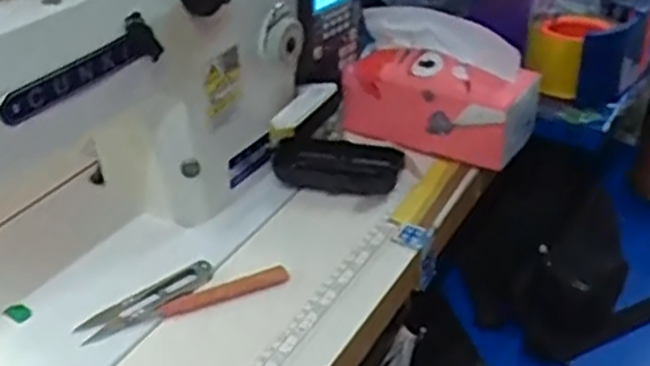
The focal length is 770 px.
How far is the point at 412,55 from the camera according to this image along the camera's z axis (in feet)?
2.302

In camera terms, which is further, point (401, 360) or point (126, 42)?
point (401, 360)

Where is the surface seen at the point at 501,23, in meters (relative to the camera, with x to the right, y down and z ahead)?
(0.210, -0.190, 0.909)

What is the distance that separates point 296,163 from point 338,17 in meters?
0.135

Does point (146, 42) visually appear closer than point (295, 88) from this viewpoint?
Yes

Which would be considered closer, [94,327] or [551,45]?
[94,327]

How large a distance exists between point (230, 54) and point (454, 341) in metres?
0.336

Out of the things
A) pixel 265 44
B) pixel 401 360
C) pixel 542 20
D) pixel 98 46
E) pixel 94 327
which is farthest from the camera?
pixel 542 20

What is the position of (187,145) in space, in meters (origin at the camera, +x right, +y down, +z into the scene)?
(-0.104, -0.029, 0.586)

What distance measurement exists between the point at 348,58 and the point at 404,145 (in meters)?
0.097

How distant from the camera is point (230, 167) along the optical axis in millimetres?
642

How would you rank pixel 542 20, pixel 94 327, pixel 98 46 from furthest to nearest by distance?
pixel 542 20 > pixel 94 327 > pixel 98 46

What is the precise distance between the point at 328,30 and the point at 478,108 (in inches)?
5.85

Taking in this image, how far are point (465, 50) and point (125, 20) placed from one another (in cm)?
33.0

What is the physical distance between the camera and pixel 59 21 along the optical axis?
0.454m

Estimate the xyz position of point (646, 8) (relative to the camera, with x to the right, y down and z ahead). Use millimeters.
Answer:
(358, -194, 848)

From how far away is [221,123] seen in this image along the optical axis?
2.005ft

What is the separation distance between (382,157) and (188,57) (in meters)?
0.208

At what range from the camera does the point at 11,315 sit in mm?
549

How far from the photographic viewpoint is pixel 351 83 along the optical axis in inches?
28.28

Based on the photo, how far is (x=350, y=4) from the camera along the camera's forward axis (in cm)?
69.4

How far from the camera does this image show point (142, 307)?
0.553 metres

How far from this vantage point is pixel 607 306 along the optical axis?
0.774 meters
